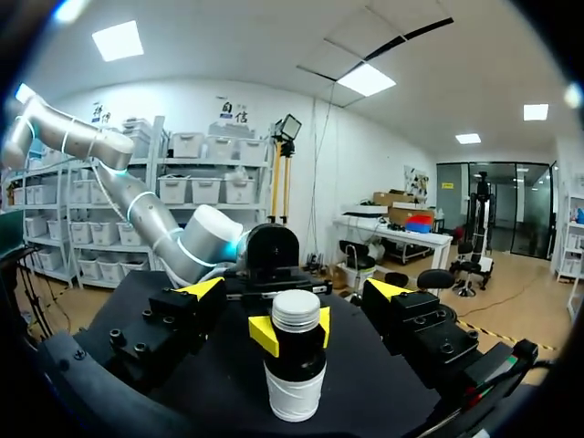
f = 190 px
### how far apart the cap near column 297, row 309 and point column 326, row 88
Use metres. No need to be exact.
My estimate is 2.9 meters.

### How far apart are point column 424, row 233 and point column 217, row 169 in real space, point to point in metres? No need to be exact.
Estimated: 2.3 meters.

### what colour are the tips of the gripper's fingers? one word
yellow

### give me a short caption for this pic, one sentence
a wide-angle view of a robot lab with a white bottle in front and a robot arm off to the left.

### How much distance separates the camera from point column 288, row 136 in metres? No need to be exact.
Roughly 1.8 meters.

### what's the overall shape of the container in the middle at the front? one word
cylindrical

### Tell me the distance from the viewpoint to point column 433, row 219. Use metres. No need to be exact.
I'd say 2.9 meters.

